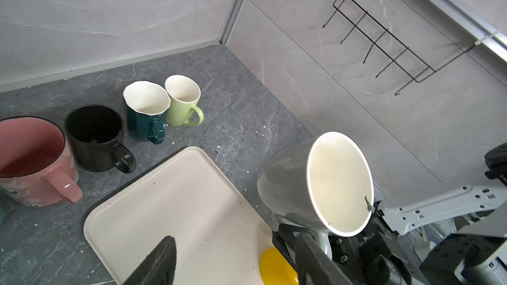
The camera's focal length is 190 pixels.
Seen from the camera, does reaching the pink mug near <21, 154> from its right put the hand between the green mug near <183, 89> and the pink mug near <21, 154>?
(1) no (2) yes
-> 2
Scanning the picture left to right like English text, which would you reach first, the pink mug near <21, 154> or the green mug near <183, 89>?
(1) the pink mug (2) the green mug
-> 1
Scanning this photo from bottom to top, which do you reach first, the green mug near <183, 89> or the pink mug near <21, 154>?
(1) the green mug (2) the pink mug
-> 2
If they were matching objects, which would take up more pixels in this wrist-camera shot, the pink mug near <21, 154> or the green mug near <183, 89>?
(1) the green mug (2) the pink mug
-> 2
